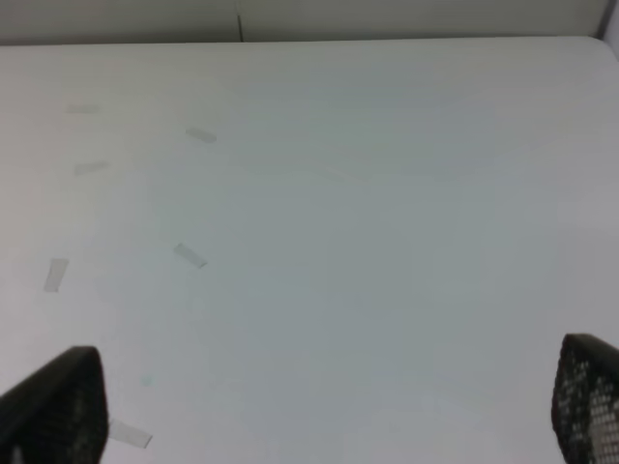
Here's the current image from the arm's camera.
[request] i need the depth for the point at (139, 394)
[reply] 39.9 cm.
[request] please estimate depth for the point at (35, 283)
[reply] 46.4 cm.
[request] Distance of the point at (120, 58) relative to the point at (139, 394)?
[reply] 42.3 cm.
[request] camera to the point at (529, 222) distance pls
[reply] 49.0 cm.
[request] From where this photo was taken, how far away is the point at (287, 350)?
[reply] 41.6 cm.
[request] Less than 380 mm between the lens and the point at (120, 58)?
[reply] Nope.
